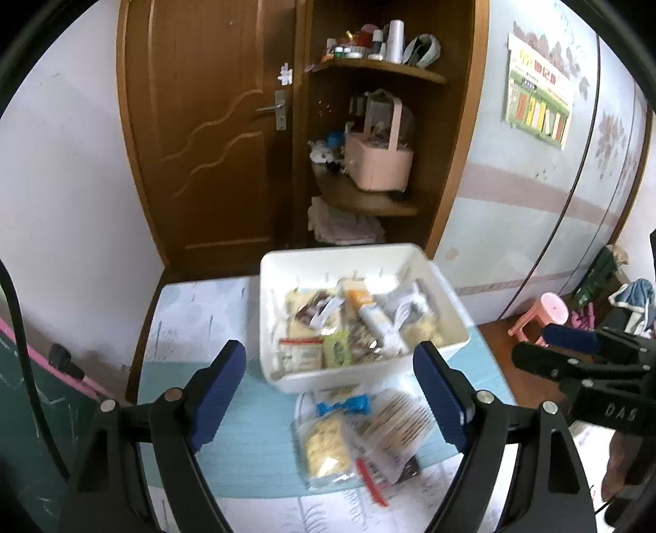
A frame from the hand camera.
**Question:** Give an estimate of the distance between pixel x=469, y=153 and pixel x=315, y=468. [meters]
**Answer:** 0.761 m

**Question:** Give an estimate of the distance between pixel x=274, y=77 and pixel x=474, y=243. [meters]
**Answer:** 1.057 m

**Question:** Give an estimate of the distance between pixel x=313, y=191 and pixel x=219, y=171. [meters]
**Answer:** 0.487 m

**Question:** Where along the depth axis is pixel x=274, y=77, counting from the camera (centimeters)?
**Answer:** 81.3 cm

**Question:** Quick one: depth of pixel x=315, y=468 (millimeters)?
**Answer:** 246 mm

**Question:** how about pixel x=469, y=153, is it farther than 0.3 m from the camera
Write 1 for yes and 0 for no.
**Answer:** 1

